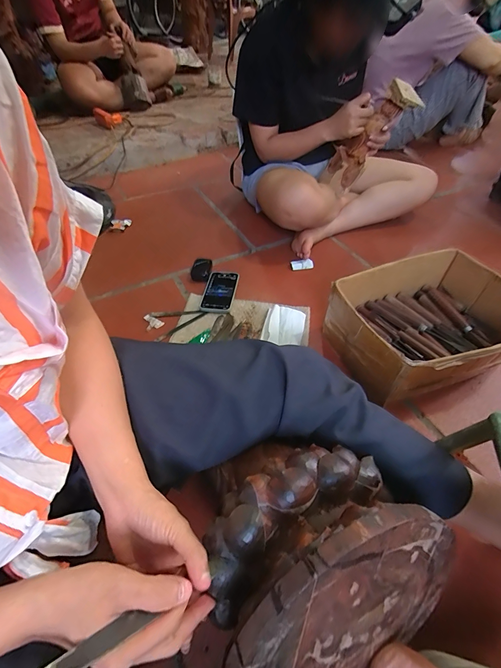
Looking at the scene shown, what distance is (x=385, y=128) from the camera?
769mm

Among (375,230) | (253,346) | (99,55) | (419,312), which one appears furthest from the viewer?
(99,55)

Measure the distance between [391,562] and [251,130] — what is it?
3.396ft

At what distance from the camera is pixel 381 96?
1258mm

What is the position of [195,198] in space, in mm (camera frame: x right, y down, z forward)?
(-206, -503, 1173)

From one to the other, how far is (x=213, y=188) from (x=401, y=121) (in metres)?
0.916

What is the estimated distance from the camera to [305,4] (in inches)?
27.12

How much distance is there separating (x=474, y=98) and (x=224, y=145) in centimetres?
101.2

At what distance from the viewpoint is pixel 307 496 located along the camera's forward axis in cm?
30.0

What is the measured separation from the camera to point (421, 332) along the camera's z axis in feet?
2.088

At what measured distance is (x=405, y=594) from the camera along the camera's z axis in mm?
305

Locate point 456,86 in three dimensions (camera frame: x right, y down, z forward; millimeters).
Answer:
(795, -958, 1220)

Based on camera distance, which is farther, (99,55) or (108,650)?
(99,55)

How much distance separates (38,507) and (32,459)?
3.9 cm

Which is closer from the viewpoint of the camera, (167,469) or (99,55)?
(167,469)

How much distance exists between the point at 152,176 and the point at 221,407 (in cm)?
124.4

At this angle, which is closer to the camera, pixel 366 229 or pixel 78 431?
pixel 78 431

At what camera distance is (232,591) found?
0.305 meters

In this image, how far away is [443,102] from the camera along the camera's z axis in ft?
4.326

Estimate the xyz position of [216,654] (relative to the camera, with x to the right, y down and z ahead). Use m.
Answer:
(-0.042, 0.388, 0.382)

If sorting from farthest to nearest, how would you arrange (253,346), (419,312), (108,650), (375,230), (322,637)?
(375,230) → (419,312) → (253,346) → (322,637) → (108,650)

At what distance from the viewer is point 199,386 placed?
1.209 feet

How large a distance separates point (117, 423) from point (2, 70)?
288 millimetres
